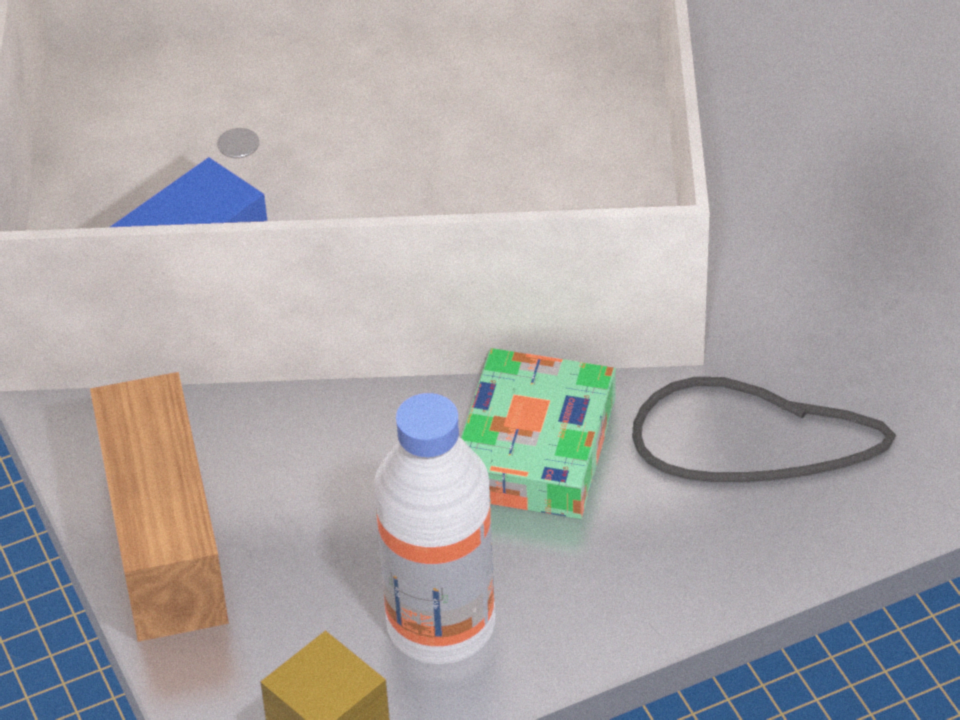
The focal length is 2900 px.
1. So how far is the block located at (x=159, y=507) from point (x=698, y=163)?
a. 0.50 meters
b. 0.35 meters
b
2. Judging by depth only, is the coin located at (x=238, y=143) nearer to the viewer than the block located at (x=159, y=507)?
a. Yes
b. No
b
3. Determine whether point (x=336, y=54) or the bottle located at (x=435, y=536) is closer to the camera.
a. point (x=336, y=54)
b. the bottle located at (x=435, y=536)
b
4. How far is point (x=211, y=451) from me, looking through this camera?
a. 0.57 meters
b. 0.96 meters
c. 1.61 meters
c
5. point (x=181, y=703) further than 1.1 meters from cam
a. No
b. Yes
b
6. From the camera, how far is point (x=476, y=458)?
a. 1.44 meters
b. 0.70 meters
a
